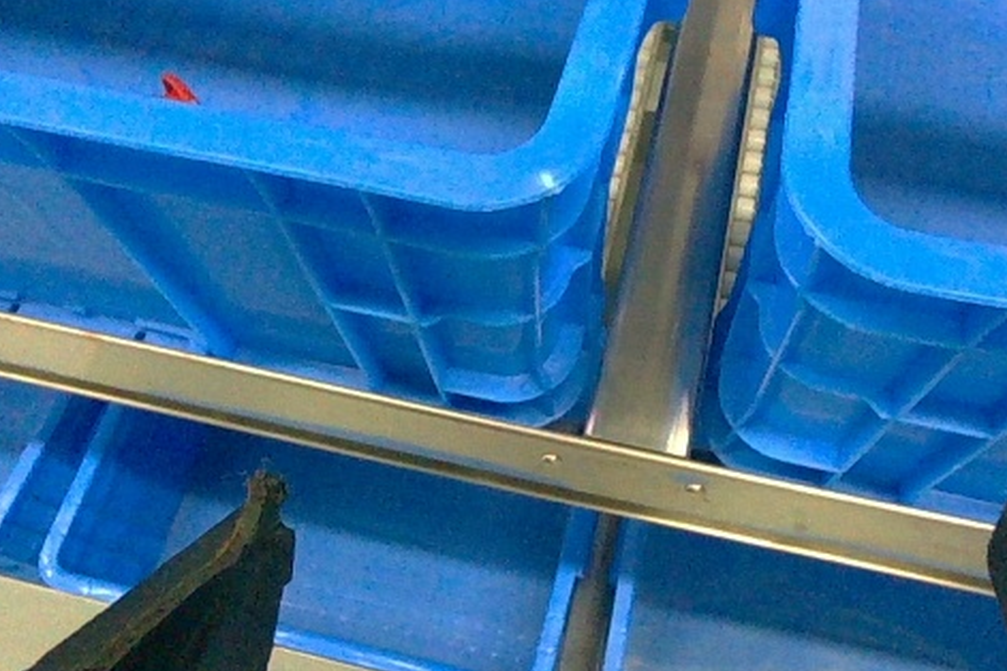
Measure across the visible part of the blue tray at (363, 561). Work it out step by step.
Real size ≈ 41.5 cm
Edge pixels: (74, 488), (565, 612)
Size in pixels = √((565 − 74)² + (612 − 488)²) = 506 px
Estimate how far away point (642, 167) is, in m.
0.380
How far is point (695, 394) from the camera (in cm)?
32.3
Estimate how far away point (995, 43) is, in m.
0.430
